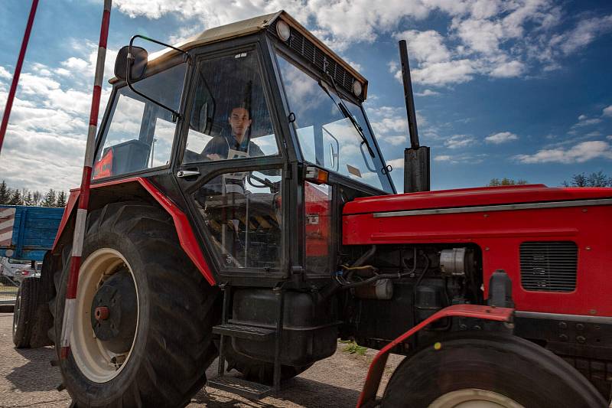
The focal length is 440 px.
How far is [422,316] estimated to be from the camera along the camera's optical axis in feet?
8.21

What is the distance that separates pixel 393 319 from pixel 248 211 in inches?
43.0

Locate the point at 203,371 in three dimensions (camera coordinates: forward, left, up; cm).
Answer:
(274, 64, -104)

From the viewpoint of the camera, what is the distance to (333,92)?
335 cm

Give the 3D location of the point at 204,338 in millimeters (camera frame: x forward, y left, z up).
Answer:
(2715, 625, -831)

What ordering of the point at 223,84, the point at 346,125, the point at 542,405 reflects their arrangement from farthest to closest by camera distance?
the point at 346,125 > the point at 223,84 > the point at 542,405

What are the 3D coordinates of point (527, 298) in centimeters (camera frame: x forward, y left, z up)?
(221, -111, -47)

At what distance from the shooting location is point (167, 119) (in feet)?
10.3

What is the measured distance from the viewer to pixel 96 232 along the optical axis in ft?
10.3

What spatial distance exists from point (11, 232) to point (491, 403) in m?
8.27

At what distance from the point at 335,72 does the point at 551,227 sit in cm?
192

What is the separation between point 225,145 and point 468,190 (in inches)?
60.1

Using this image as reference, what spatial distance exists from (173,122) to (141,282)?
1.12m

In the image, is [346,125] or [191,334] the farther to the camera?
[346,125]

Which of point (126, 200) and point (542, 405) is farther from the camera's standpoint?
point (126, 200)

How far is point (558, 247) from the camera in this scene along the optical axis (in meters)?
2.16

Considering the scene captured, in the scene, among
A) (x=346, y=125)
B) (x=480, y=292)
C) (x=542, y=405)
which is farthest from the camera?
(x=346, y=125)

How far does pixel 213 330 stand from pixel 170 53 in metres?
1.96

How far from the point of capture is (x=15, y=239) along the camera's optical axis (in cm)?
762

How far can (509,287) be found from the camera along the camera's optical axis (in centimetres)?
203

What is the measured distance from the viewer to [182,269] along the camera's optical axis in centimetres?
279

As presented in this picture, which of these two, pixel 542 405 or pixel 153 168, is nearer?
pixel 542 405

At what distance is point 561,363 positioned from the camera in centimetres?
172
